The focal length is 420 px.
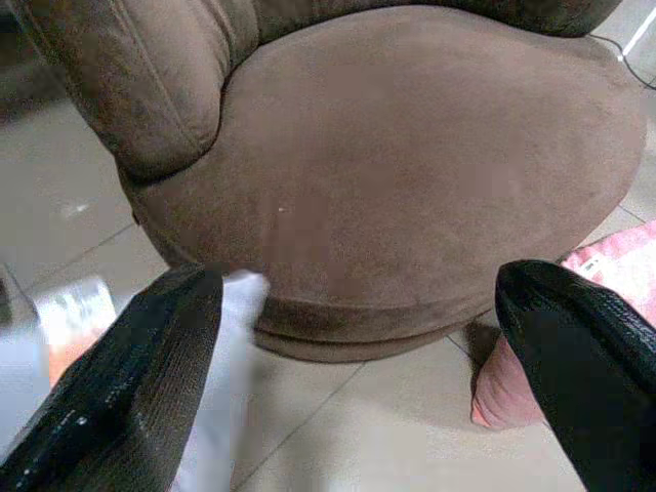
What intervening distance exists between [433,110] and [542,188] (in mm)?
167

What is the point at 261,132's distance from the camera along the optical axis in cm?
53.6

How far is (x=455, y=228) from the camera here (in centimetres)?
46.4

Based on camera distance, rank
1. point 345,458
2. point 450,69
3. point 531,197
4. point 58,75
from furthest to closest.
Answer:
point 345,458, point 450,69, point 531,197, point 58,75

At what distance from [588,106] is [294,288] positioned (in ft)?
1.58

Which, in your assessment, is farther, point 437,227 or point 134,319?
point 437,227

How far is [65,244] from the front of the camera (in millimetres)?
887

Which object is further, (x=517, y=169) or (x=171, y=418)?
(x=517, y=169)

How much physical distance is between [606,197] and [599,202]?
16mm

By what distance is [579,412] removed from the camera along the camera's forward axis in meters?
0.07

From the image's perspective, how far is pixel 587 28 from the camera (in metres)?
0.70

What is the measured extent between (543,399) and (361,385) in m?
0.69

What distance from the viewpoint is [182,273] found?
0.299 feet

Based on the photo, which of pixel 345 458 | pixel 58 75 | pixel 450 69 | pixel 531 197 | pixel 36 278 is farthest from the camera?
pixel 36 278

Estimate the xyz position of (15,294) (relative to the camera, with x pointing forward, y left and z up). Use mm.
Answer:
(831, 625, -107)

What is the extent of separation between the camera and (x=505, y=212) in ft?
1.57

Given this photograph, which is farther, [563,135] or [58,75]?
[563,135]

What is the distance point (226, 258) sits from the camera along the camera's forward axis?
47.3 centimetres

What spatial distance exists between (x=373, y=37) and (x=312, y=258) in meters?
0.41

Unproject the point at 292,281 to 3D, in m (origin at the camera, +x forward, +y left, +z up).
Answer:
(0.456, 0.038, -0.044)

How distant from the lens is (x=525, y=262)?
0.303ft

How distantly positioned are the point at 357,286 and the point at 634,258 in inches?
13.65

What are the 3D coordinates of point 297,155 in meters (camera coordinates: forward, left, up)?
(0.507, 0.036, 0.105)
